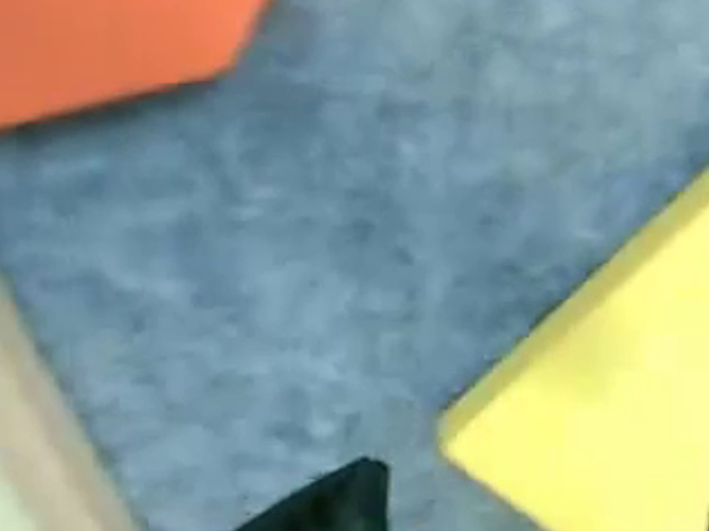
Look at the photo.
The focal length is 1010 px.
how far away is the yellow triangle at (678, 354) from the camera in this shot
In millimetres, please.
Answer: Roughly 134 millimetres.
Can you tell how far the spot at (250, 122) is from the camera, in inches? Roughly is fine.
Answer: Roughly 5 inches.
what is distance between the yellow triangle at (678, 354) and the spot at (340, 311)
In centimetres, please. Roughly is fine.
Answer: Roughly 5 centimetres.
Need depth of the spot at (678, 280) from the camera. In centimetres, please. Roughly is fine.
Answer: Roughly 13 centimetres.
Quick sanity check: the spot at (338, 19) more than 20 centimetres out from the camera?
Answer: Nope.
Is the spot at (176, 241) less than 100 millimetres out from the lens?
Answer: Nope.
